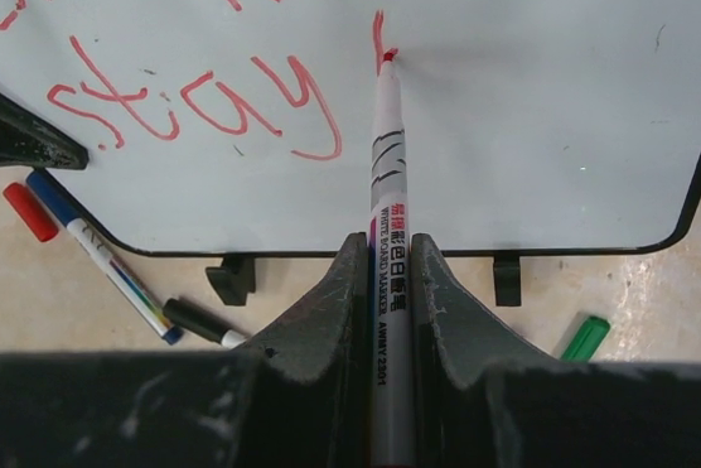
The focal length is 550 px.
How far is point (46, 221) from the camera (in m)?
0.346
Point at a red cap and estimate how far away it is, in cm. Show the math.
Pixel: (18, 196)
Edges: (9, 184), (51, 238)
Span in the image = √((51 − 9)² + (238 − 184)²) = 68 px
Physical span ≈ 4.4 cm
Depth = focal length × physical span / span in the image = 550 × 4.4 / 68 = 35.6 cm
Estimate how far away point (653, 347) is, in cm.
27.9
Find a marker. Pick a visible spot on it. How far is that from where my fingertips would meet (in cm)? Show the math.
Where the fingertips would meet: pixel (395, 244), depth ≈ 14.9 cm
Marker: pixel (107, 263), depth ≈ 33.3 cm
Ahead = object depth − fingertip depth = 33.3 − 14.9 = 18.4 cm
Right of the fingertips ≈ -18.2 cm
Down from the fingertips ≈ 3.7 cm
Straight-line distance = √(ahead² + right² + down²) = √(18.4² + (-18.2)² + 3.7²) = 26.1 cm
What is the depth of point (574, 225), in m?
0.242
